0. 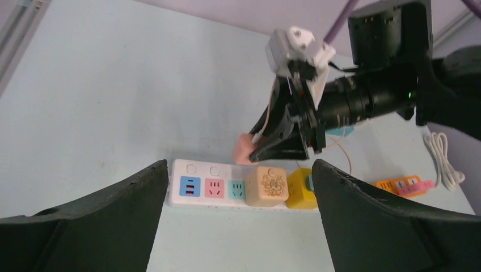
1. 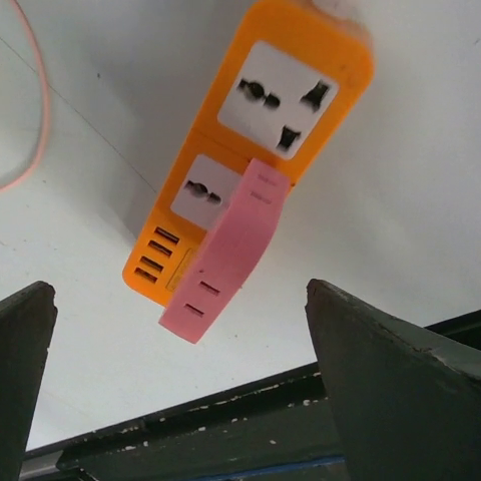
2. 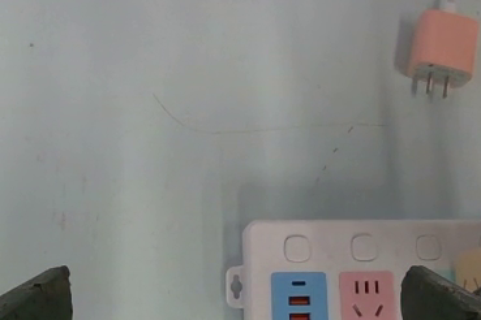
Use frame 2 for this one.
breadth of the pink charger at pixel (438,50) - 4.4cm.
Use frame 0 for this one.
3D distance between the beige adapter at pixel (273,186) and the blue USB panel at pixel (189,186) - 14.1cm.
